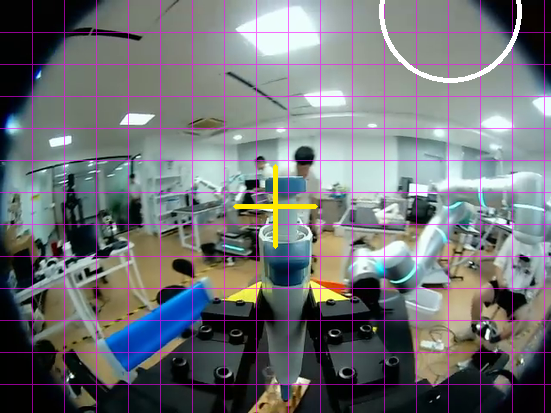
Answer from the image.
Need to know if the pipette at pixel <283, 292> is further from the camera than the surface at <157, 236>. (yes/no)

no

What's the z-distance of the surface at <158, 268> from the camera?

7.4 feet

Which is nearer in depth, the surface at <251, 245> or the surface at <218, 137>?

the surface at <251, 245>

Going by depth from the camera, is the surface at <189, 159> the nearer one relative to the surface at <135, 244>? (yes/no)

no

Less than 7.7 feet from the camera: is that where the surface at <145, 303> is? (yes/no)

yes

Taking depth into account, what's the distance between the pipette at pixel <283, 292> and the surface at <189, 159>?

18.0 feet

